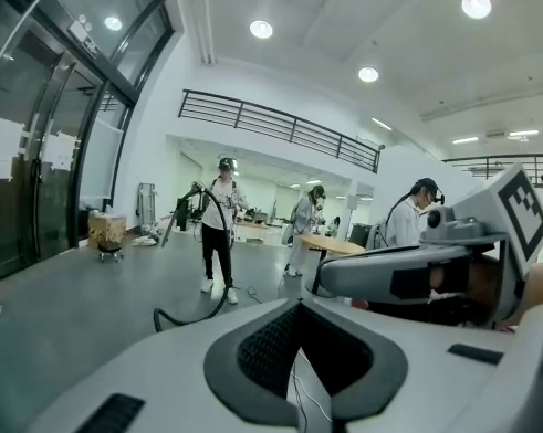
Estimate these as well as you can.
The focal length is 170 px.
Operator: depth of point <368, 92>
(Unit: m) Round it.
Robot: Approximately 4.2 m.
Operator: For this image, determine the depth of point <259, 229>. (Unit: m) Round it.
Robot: Approximately 5.1 m.
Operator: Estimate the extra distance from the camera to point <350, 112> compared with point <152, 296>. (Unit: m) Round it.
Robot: Approximately 3.2 m.
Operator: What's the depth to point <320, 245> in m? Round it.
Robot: Approximately 2.0 m.
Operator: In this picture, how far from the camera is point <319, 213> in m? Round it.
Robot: Approximately 2.8 m.
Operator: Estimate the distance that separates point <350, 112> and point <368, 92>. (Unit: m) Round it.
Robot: Approximately 1.0 m.
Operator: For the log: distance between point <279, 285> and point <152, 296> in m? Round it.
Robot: Approximately 1.6 m.
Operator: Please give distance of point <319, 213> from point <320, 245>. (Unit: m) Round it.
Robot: Approximately 0.9 m.
